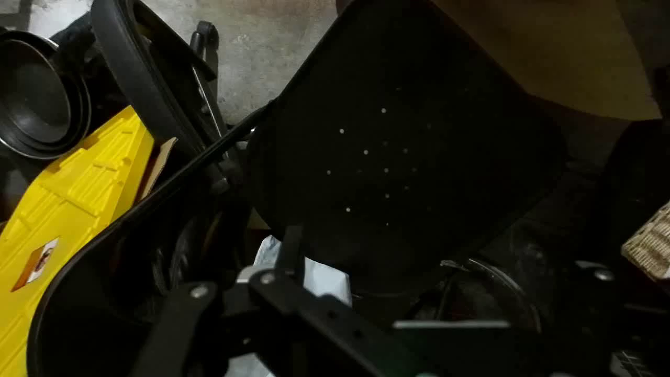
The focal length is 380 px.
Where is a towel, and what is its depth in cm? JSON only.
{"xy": [325, 280], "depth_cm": 62.3}
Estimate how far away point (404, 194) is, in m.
0.60
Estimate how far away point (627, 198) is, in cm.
80.8
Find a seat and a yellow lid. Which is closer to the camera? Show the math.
Seat: pixel (419, 136), depth: about 57.1 cm
Yellow lid: pixel (79, 193), depth: about 79.8 cm
Compare the depths: 57.1 < 79.8
Closer: seat
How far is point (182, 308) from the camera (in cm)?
10.0
